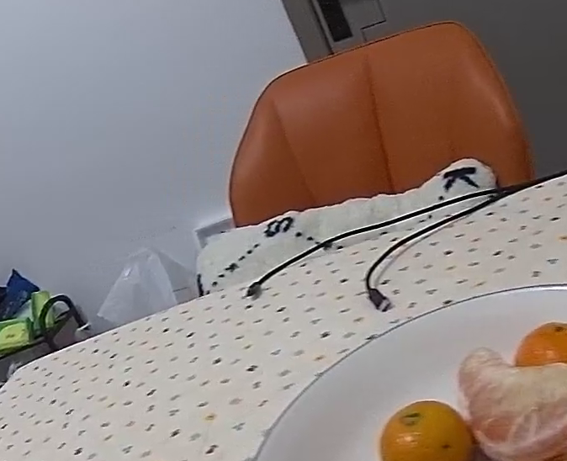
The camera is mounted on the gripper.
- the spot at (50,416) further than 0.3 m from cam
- yes
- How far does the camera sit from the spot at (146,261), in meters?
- roughly 1.75 m
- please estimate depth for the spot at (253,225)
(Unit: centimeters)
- roughly 98 cm
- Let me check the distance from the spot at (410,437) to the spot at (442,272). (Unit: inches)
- roughly 9 in
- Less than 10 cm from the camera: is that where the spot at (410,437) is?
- no
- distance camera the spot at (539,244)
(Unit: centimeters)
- roughly 43 cm
